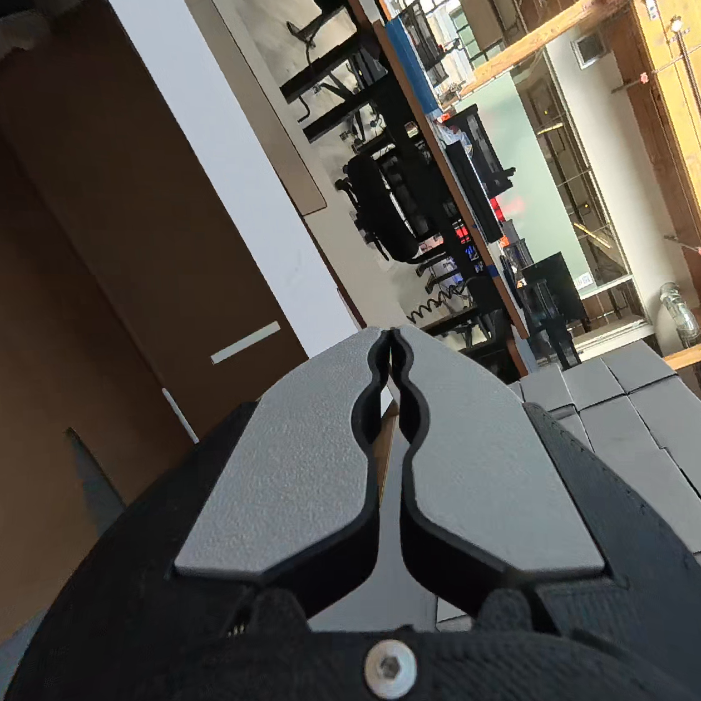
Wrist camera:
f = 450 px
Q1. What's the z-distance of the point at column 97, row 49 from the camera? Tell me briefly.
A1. I'd say 16.5 cm.

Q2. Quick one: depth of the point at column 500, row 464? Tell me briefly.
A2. 7.8 cm or so.

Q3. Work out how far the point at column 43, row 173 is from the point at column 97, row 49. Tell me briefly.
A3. 6.9 cm

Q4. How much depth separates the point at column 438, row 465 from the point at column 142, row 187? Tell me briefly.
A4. The point at column 142, row 187 sits 10.9 cm further back.

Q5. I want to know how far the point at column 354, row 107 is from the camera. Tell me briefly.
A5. Its depth is about 187.8 cm.

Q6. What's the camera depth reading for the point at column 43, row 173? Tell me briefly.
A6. Looks like 21.0 cm.

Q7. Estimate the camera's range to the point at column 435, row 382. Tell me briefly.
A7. It's about 10.0 cm away.

